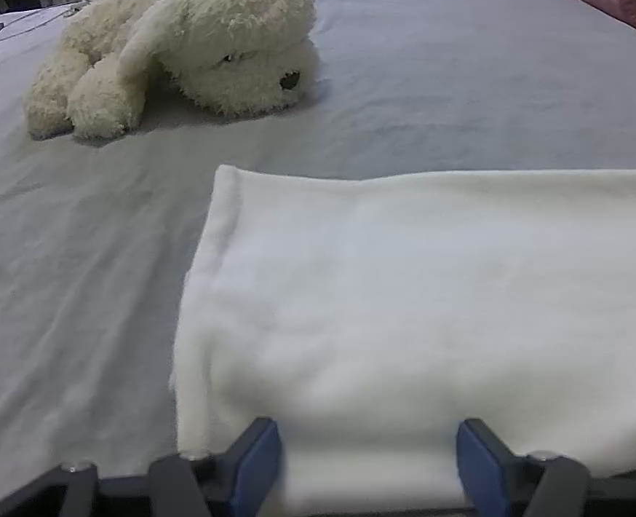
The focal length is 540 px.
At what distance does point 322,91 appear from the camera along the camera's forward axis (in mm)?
433

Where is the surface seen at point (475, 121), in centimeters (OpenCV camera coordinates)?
(11.0, -9.8, 36.7)

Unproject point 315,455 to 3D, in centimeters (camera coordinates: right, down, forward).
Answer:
(-0.1, 5.7, 15.1)

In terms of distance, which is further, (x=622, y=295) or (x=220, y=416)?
(x=622, y=295)

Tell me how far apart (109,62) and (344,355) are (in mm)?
345

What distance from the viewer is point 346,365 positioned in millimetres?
170

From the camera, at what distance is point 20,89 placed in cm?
57.1

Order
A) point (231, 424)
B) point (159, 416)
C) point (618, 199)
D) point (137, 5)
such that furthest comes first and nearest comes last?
point (137, 5), point (618, 199), point (159, 416), point (231, 424)

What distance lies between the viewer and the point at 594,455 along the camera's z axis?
0.142 m

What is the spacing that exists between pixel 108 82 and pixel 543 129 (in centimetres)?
32.3

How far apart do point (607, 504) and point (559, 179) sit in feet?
0.664

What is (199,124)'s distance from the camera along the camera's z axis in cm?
39.1

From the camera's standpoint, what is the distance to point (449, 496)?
0.462ft

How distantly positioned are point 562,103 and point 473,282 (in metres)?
0.270

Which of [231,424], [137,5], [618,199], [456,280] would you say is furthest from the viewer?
[137,5]

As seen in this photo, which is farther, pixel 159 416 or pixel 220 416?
pixel 159 416

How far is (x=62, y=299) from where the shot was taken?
0.237m

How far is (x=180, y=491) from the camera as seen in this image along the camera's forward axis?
85 mm

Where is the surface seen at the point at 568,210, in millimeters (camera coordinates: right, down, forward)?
(120, -25, 242)

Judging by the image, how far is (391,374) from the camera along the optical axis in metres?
0.166

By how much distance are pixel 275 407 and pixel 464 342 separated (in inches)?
2.65

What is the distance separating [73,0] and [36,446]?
2.334m

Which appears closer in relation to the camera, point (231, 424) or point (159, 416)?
point (231, 424)
